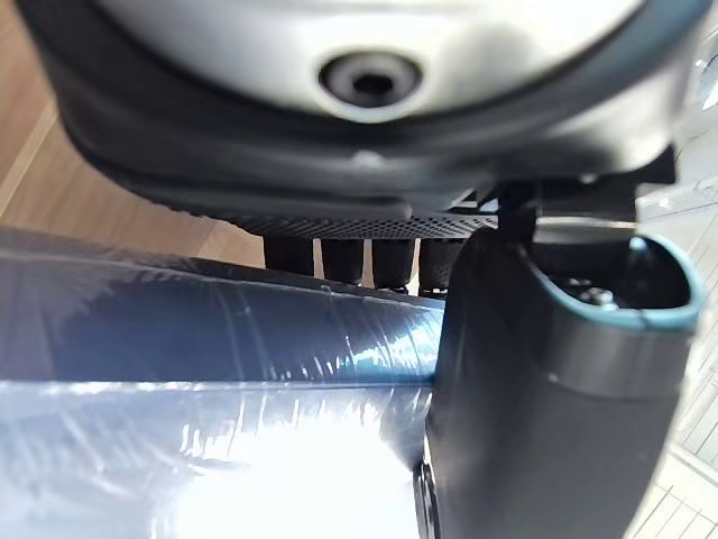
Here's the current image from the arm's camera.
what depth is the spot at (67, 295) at That's 2.3 in.
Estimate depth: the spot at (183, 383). About 2.3 in from the camera.
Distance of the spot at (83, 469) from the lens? Somewhere near 2.3 in.
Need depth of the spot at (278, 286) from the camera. The camera is 3.2 in from the spot at (278, 286).
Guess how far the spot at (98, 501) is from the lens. 2.4 in from the camera.
